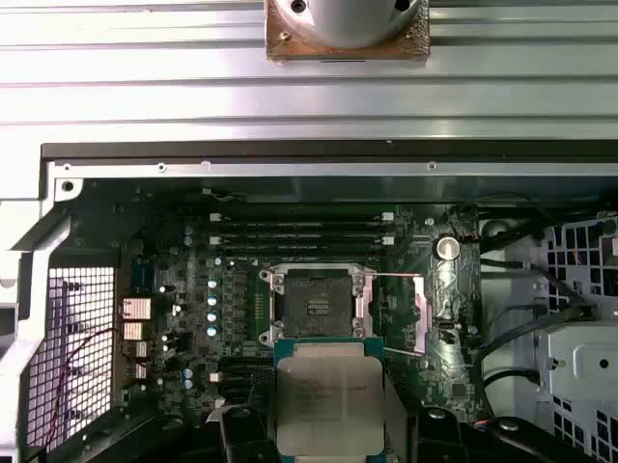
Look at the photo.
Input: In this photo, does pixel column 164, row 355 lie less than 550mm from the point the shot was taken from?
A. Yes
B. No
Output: A.
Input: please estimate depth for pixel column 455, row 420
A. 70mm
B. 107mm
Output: B.
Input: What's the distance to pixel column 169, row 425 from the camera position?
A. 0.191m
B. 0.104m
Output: B.
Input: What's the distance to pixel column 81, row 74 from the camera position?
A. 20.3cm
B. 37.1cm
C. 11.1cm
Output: B.
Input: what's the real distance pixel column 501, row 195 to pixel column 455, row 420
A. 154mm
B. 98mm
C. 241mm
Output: C.
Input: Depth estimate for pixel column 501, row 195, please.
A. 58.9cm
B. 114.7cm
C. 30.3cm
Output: C.
